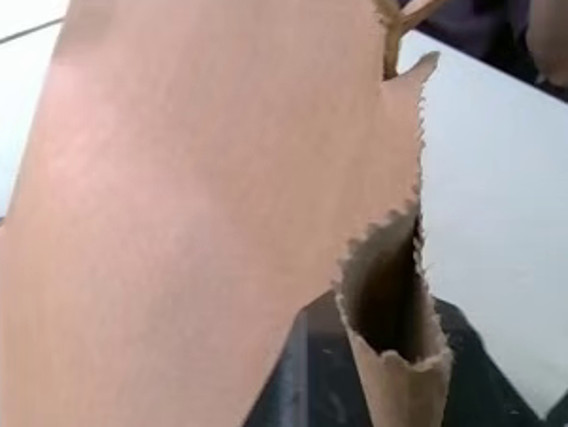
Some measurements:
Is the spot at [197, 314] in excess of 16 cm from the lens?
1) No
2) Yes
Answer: 1
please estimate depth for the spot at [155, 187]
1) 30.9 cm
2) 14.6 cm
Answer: 2
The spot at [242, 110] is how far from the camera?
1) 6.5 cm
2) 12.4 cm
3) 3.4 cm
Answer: 2
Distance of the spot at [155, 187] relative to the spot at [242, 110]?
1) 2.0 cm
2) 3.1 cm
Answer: 2
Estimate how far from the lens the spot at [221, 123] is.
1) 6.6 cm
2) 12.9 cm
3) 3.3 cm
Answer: 2
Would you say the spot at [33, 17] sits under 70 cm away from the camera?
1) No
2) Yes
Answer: 2
